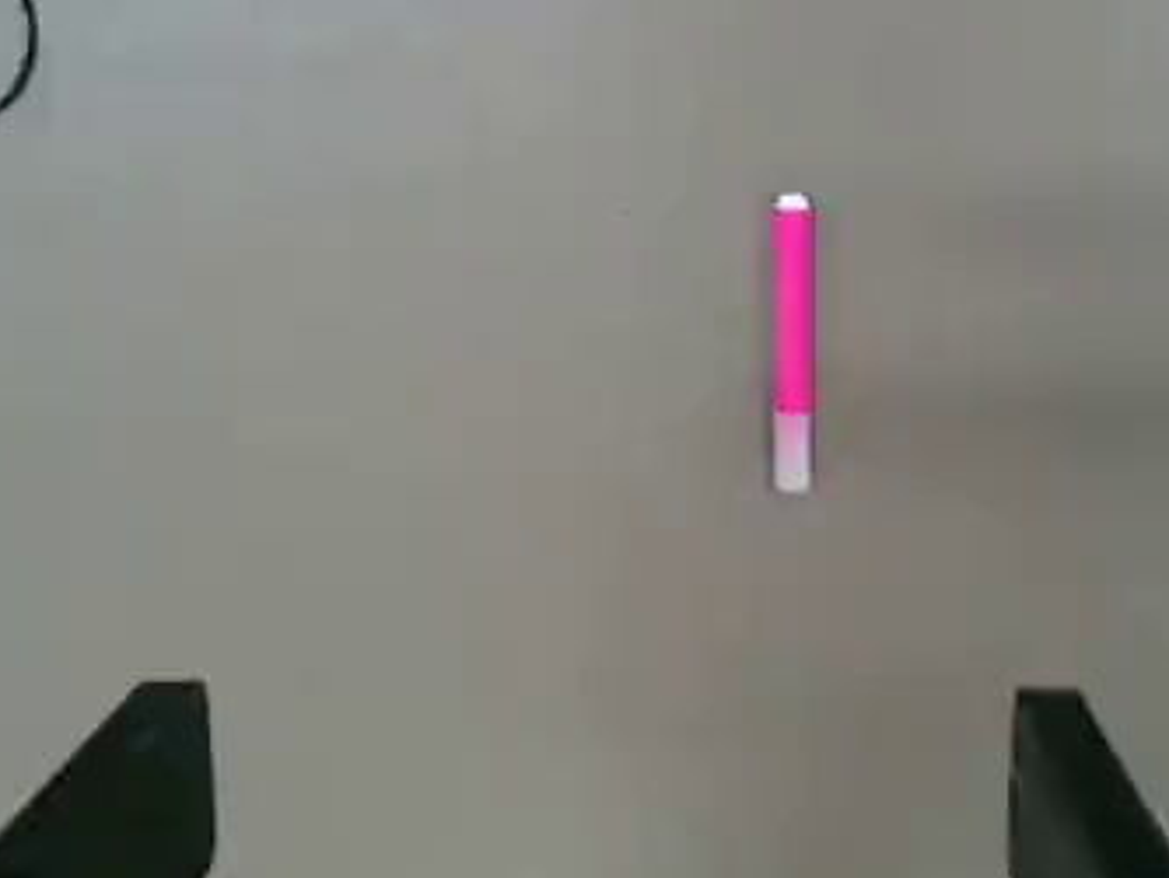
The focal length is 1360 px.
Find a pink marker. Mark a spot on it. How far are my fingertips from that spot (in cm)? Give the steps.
Where the fingertips would meet: pixel (620, 708), depth ~ 15.6 cm
Pink marker: pixel (792, 215), depth ~ 59.7 cm
Forward = object depth - fingertip depth = 59.7 - 15.6 = 44.1 cm
Right of the fingertips ~ 5.2 cm
Down from the fingertips ~ -7.4 cm
Total distance = sqrt(forward**2 + right**2 + down**2) = sqrt(44.1**2 + 5.2**2 + (-7.4)**2) = 45.0 cm
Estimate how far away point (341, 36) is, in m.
0.592
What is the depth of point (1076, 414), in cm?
61.4
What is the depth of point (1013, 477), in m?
0.618
